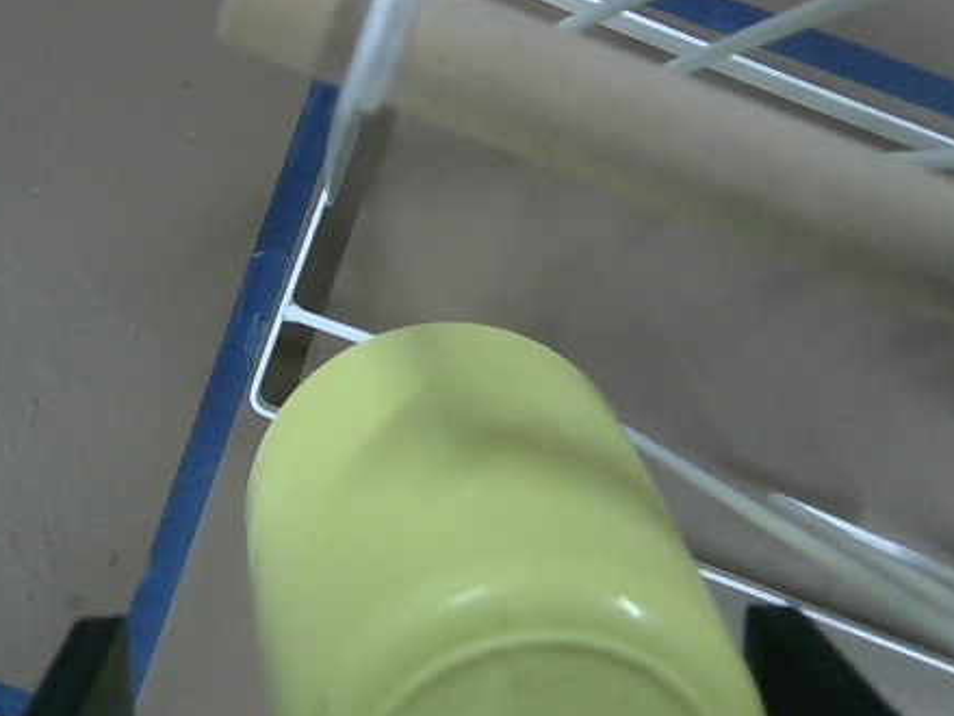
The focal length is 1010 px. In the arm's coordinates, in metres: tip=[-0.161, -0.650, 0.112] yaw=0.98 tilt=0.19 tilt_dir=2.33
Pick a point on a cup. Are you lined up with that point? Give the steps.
Cup: at (493, 597)
Where the gripper would land: (429, 634)
Error right in the image: about 0.002 m
Error up in the image: about 0.018 m
Image right, in the arm's axes = (cos(yaw), sin(yaw)) = (cos(0.98), sin(0.98)) = (0.557, 0.830)
Image up, in the arm's axes = (-sin(yaw), cos(yaw)) = (-0.830, 0.557)
Move = error right * image right + error up * image up = 0.002 * (0.557, 0.830) + 0.018 * (-0.830, 0.557) = (-0.014, 0.012) m
Target = tip + move = (-0.161, -0.650) + (-0.014, 0.012) = (-0.175, -0.638) m
Length of the move = sqrt((-0.014)^2 + 0.012^2) = 0.018 m
Lined up (within 0.02 m)? 0.018 < 0.02, so yes
